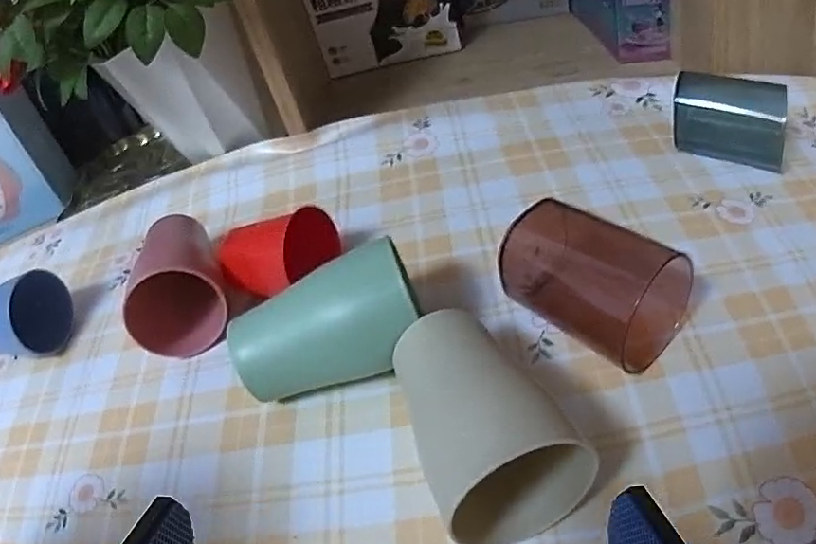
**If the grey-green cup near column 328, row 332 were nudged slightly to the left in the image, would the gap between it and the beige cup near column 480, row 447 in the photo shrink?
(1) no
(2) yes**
1

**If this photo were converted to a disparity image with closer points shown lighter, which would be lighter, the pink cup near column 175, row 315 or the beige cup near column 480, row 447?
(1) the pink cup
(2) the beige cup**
2

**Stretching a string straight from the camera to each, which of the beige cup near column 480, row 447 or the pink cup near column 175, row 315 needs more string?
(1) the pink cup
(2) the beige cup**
1

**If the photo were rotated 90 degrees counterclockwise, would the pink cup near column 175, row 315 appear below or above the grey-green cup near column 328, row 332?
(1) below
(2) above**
1

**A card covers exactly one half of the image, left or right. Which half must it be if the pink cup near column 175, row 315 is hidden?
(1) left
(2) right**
1

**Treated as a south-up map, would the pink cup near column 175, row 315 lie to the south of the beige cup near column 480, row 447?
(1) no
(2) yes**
2

